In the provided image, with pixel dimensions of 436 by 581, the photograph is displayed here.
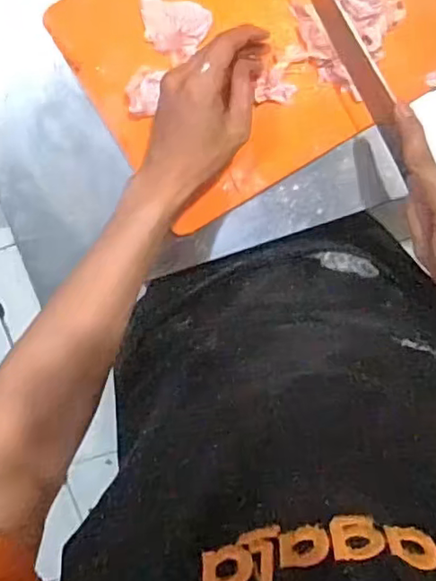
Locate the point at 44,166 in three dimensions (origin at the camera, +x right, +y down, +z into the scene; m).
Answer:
(-0.167, -0.124, 0.546)

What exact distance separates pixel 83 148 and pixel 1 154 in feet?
0.270

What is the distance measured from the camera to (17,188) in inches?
21.87

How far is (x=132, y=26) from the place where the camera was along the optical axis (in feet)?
1.579

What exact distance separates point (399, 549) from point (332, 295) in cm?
25.1

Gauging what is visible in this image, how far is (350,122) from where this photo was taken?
0.502 m

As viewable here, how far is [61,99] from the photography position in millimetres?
527

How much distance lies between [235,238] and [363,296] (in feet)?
0.448

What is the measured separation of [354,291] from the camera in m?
0.489

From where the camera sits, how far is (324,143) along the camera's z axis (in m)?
0.511

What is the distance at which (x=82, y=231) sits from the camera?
562 millimetres

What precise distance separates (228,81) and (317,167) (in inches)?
5.10

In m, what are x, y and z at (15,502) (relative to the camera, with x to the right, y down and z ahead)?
(-0.118, 0.118, 0.372)

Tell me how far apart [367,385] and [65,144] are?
35.2 cm

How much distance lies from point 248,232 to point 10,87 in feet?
0.880

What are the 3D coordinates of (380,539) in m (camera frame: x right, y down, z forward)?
(0.067, 0.097, 0.256)

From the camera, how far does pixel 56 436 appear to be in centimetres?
40.4

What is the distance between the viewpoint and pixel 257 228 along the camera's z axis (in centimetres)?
55.0
